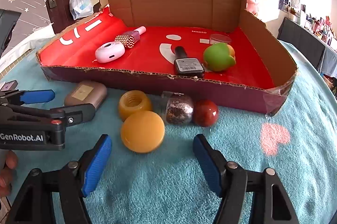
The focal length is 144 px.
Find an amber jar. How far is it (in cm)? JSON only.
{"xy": [135, 102], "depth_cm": 14.4}
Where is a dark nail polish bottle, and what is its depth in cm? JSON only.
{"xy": [186, 64], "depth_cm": 16.7}
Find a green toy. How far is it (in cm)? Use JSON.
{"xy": [219, 56], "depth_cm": 16.9}
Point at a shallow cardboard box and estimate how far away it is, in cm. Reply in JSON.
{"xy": [233, 98], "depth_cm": 12.4}
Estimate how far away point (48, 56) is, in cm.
20.3
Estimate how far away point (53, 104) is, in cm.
17.5
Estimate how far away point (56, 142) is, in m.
0.076
